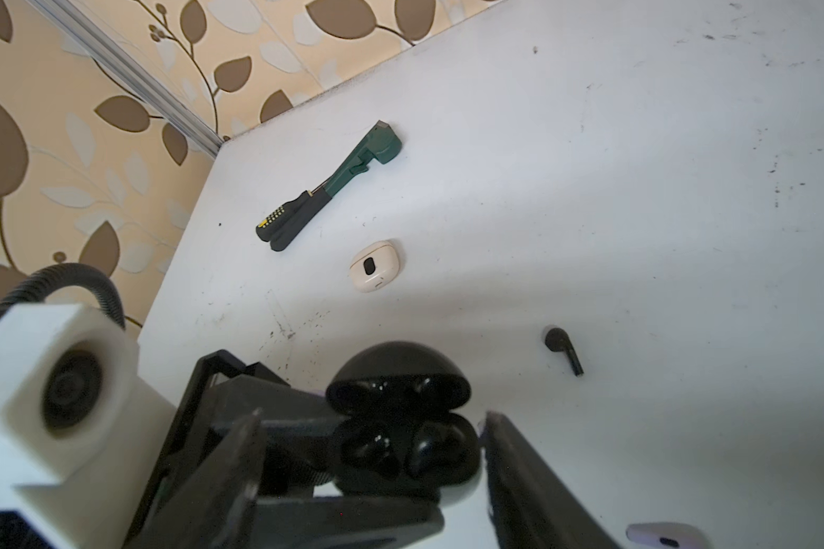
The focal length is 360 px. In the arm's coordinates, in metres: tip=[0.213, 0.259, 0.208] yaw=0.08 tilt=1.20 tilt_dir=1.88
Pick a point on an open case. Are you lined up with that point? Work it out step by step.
Open case: pixel (396, 369)
Where the gripper would land, going straight down: (406, 447)
Offset right in the image: about 0.003 m
Offset up in the image: about 0.019 m
Image right, in the arm's axes = (cos(yaw), sin(yaw)) = (cos(0.08), sin(0.08)) = (0.997, 0.080)
Image up, in the arm's axes = (-sin(yaw), cos(yaw)) = (-0.080, 0.997)
Move = offset right * image right + offset up * image up = 0.003 * (0.997, 0.080) + 0.019 * (-0.080, 0.997) = (0.001, 0.019) m
Goal = tip + move = (0.213, 0.259) + (0.001, 0.019) = (0.214, 0.278) m
Length of the move = sqrt(0.001^2 + 0.019^2) = 0.019 m
Lined up (within 0.02 m)? 0.019 < 0.02, so yes
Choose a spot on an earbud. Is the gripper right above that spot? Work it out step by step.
Earbud: pixel (562, 349)
Where the gripper would land, going straight down: (406, 447)
Offset right in the image: about 0.045 m
Offset up in the image: about 0.075 m
Image right, in the arm's axes = (cos(yaw), sin(yaw)) = (cos(0.08), sin(0.08)) = (0.997, 0.080)
Image up, in the arm's axes = (-sin(yaw), cos(yaw)) = (-0.080, 0.997)
Move = offset right * image right + offset up * image up = 0.045 * (0.997, 0.080) + 0.075 * (-0.080, 0.997) = (0.039, 0.078) m
Goal = tip + move = (0.213, 0.259) + (0.039, 0.078) = (0.252, 0.337) m
Length of the move = sqrt(0.039^2 + 0.078^2) = 0.087 m
Lined up (within 0.02 m)? 0.087 >= 0.02, so no
